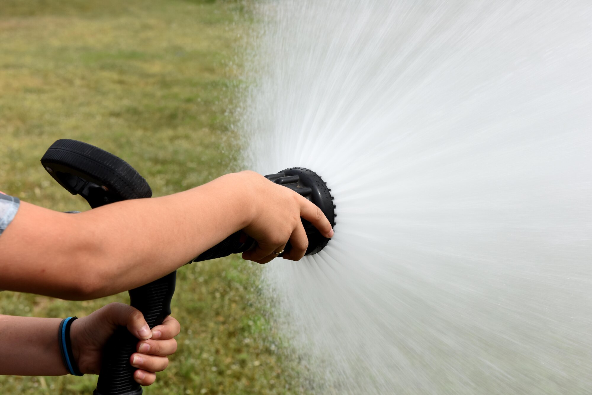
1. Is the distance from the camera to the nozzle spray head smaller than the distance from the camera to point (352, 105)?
yes
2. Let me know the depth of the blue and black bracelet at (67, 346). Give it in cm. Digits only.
77.7
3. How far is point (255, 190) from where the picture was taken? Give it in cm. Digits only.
63.8
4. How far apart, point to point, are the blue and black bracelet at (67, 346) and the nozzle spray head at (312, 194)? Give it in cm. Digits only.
29.6
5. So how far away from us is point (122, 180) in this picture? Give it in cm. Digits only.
57.9
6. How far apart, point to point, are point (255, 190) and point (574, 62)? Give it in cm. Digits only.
33.4
